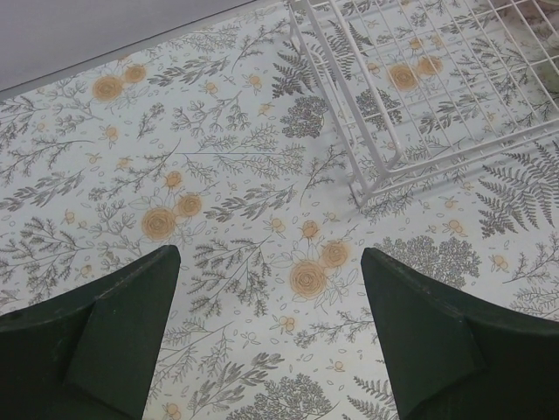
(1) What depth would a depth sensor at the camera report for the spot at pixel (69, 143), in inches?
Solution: 16.9
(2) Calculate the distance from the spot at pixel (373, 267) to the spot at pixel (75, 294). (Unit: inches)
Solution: 4.0
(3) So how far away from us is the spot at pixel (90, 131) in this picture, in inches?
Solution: 17.0
